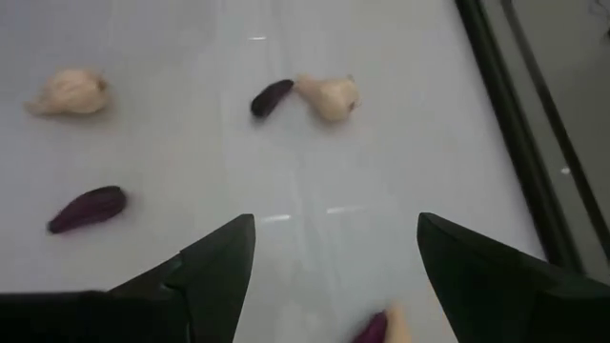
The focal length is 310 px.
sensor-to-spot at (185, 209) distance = 27.0cm
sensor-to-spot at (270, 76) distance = 32.5cm
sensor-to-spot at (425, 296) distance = 28.1cm
